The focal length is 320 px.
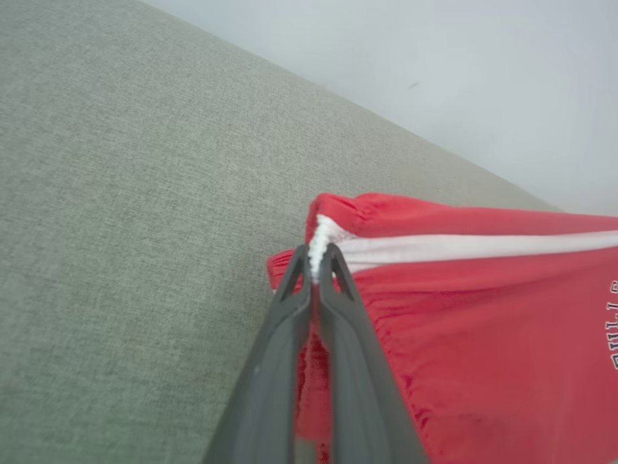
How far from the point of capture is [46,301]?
11.0cm

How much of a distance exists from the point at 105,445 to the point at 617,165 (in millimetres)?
843

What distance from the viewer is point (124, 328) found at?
0.116m

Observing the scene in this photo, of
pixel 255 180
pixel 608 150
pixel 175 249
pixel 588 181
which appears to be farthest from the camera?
pixel 588 181

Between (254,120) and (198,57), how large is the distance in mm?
74

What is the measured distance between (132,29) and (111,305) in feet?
0.694

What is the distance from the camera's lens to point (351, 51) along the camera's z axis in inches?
17.26

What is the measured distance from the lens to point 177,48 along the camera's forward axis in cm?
23.4

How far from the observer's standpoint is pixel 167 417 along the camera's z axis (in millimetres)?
108

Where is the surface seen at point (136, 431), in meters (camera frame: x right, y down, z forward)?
(-0.060, 0.069, 0.102)

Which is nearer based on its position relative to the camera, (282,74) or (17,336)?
(17,336)

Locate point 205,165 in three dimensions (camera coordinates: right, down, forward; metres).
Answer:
(-0.058, -0.037, 0.174)

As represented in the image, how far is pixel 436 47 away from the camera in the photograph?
1.413ft

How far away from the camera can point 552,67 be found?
1.456ft

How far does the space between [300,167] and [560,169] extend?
62.4cm

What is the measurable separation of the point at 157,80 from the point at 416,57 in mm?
379

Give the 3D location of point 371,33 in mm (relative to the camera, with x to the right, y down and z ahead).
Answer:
(85, -266, 420)

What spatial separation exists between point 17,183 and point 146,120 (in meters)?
0.071

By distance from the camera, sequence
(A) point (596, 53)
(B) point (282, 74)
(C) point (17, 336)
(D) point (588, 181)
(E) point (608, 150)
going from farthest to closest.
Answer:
(D) point (588, 181), (E) point (608, 150), (A) point (596, 53), (B) point (282, 74), (C) point (17, 336)

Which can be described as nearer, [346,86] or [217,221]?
[217,221]

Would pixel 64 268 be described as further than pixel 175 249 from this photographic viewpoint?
No

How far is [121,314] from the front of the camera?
11.8 cm

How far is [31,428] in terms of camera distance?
9.1 cm
